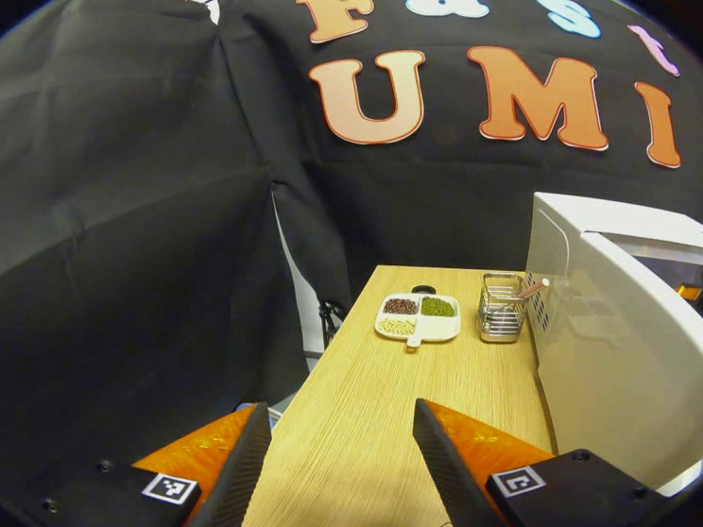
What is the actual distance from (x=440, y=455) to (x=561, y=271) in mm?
351

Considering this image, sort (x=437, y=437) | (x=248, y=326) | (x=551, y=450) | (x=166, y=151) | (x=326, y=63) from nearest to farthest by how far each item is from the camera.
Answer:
1. (x=437, y=437)
2. (x=551, y=450)
3. (x=166, y=151)
4. (x=326, y=63)
5. (x=248, y=326)

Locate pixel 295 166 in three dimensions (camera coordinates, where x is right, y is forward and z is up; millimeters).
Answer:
(-170, 882, 343)

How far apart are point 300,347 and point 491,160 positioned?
0.997 m

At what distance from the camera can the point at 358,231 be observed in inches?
37.08

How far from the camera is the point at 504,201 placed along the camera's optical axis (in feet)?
2.334

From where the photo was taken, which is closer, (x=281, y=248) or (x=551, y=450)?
(x=551, y=450)

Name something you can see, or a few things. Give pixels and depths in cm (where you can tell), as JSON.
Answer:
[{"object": "wooden table", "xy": [370, 444], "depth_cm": 30.1}, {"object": "door", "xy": [633, 359]}, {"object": "wire basket", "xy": [502, 307]}, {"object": "white divided dish", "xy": [418, 316], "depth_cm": 53.8}]

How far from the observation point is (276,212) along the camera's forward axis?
3.090ft

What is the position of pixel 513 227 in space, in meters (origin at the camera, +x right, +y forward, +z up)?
(0.442, 0.735, 0.117)

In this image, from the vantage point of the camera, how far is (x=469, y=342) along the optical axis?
473 mm

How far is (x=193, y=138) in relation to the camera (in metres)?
0.593

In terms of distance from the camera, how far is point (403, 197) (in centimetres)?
80.8

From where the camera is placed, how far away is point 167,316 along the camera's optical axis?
0.554 metres

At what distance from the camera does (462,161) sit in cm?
69.8

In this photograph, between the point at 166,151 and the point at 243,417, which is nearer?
the point at 243,417

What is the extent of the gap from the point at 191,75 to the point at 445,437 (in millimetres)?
892

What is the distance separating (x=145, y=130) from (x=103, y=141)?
4.23 inches
